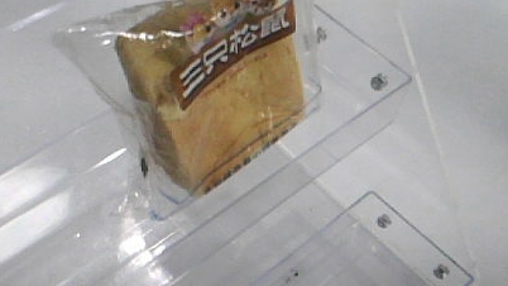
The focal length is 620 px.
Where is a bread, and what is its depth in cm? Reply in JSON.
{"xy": [210, 65], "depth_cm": 24.1}
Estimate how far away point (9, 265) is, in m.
0.387
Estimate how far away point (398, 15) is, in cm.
51.9
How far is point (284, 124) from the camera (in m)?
0.292
